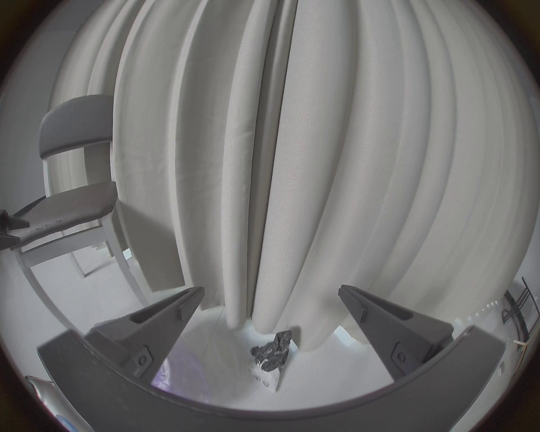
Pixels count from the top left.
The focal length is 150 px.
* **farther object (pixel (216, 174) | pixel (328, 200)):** Pixel (216, 174)
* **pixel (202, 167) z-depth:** 0.279 m
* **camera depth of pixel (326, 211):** 0.234 m
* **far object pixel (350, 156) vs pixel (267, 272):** Pixel (267, 272)
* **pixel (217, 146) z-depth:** 0.277 m
